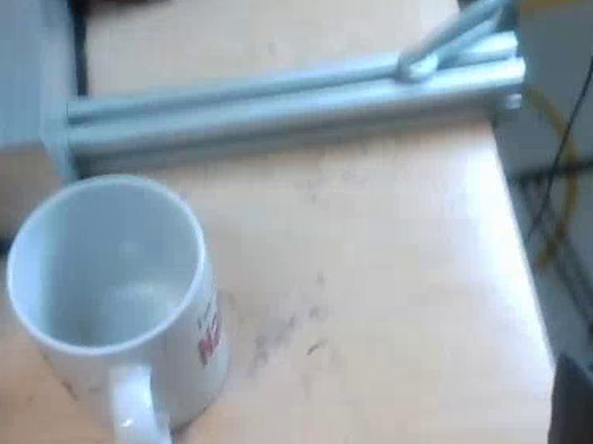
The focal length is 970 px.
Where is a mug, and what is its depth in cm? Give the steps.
Location: (113, 302)
Endpoints: (55, 195), (206, 408)
Apparent size = √((206 - 55)² + (408 - 195)²) = 261 px
True size ≈ 12.2 cm
Distance from the camera = focal length × true size / apparent size = 970 × 12.2 / 261 = 45.3 cm
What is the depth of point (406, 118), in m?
0.52
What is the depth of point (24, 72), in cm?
46.0
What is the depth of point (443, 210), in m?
0.50
